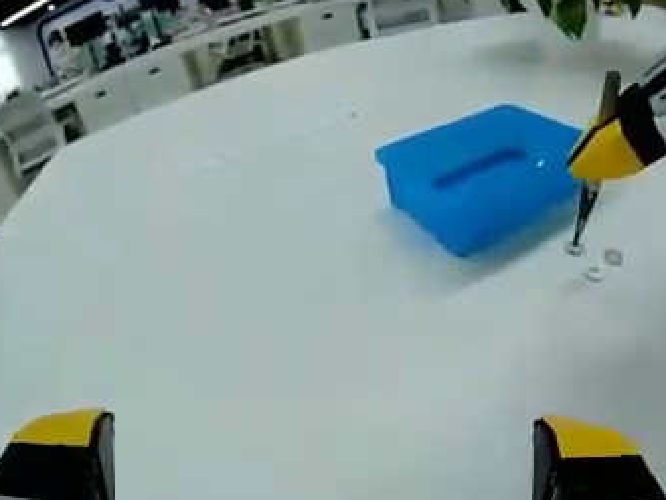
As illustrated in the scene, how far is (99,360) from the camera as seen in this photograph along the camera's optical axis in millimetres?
300

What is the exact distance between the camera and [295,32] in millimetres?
2532

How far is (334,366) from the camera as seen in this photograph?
25.8 centimetres

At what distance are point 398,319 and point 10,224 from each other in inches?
28.98

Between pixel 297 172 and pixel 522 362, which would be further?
pixel 297 172

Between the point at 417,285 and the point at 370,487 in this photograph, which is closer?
the point at 370,487

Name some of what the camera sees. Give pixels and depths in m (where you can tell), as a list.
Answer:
- blue container (483,168): 0.393 m
- tweezers (583,198)

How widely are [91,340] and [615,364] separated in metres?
0.40

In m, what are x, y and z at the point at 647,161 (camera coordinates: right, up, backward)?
(0.164, 0.043, -0.169)

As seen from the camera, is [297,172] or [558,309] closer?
[558,309]

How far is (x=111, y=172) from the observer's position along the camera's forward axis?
0.66 meters

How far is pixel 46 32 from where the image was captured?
403.6 cm

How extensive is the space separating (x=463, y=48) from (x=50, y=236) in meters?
0.87

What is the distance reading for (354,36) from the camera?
2489 millimetres

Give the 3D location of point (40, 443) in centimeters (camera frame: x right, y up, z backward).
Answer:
(-6.8, -4.7, -7.2)

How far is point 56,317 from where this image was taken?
35.8 cm

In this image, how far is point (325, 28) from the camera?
243.3 cm

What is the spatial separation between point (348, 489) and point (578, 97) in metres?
0.57
